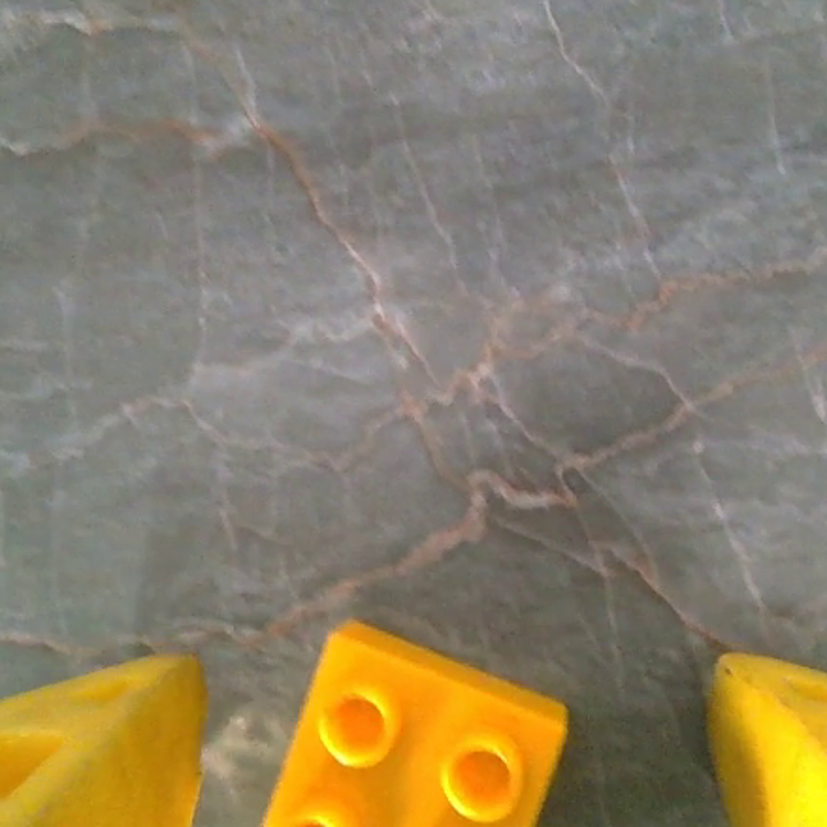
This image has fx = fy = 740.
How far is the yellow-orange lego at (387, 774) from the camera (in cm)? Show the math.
Physical span ≈ 3.0 cm
Endpoints: (293, 742), (534, 826)
Span in the image = sqrt((534 - 293)^2 + (826 - 742)^2) = 255 px
Distance = focal length * physical span / span in the image = 740 * 3.0 / 255 = 8.7 cm
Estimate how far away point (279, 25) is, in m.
0.112
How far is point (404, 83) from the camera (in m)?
0.108
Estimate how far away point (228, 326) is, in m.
0.109
